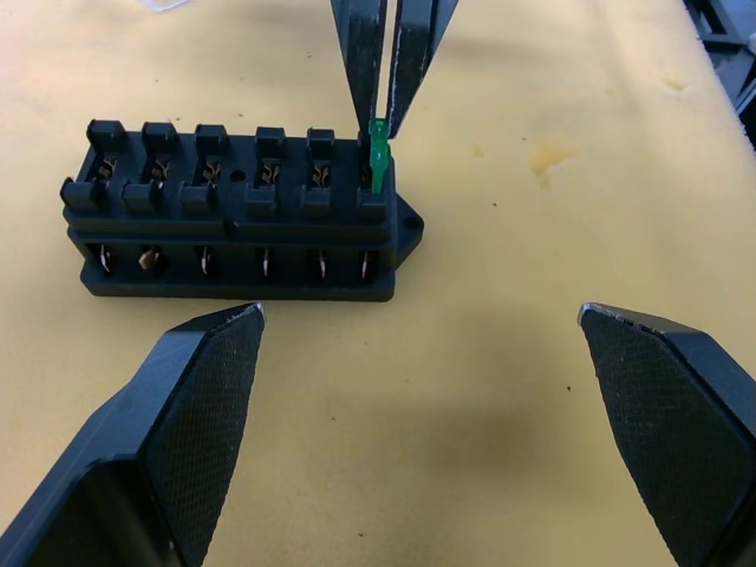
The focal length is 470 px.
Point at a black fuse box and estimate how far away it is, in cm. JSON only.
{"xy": [206, 213], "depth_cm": 11.9}
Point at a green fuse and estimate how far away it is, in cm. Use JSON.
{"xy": [379, 126], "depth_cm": 12.0}
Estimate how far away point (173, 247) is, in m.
0.126
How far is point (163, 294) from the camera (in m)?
0.137
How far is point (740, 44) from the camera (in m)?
0.226
